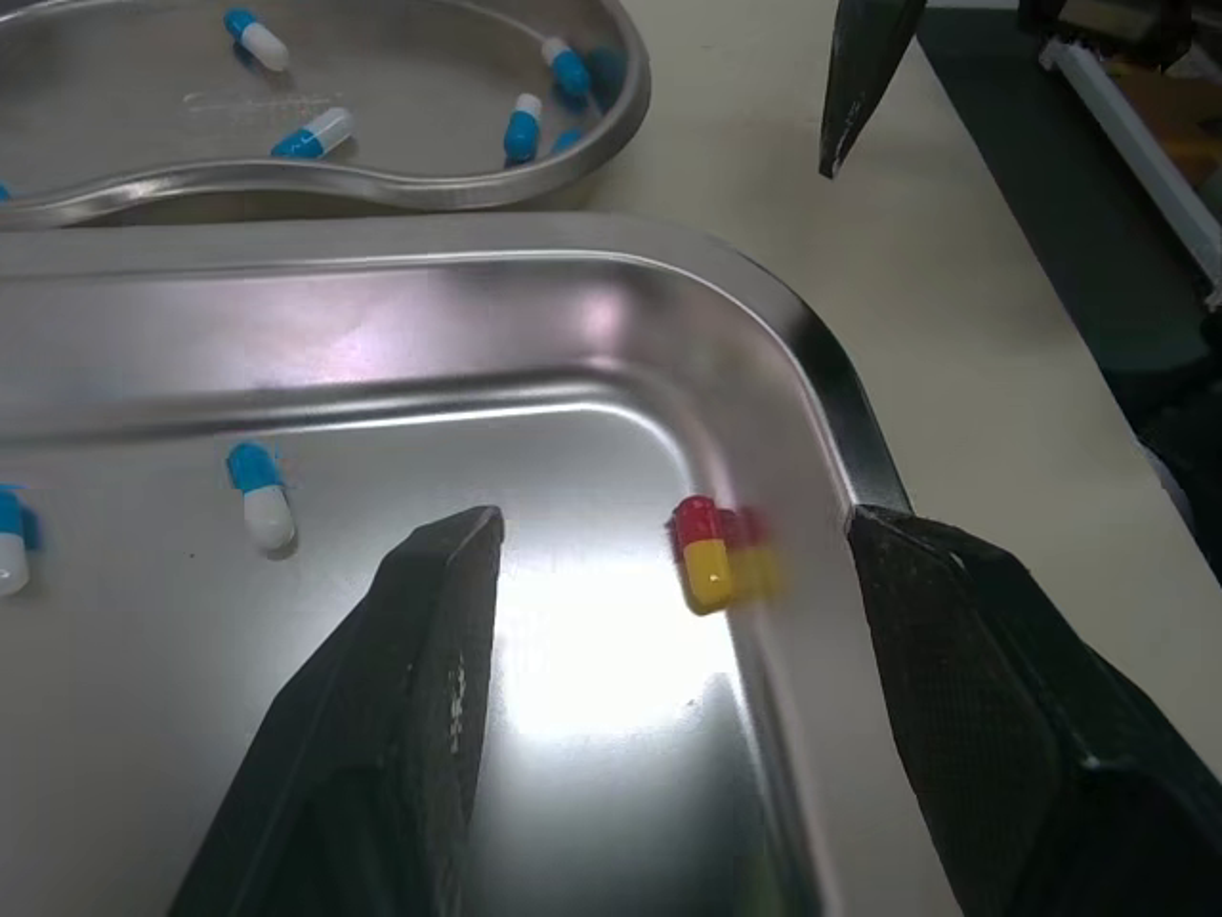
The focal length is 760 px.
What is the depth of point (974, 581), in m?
0.07
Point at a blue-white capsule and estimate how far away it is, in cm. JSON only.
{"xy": [566, 65], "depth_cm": 18.4}
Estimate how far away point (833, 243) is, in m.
0.18
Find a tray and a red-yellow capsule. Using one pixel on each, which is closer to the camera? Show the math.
Tray: pixel (134, 104), depth ≈ 17.4 cm
Red-yellow capsule: pixel (697, 526), depth ≈ 13.3 cm
Depths: 13.3 < 17.4
Answer: red-yellow capsule
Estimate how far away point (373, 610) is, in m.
0.07
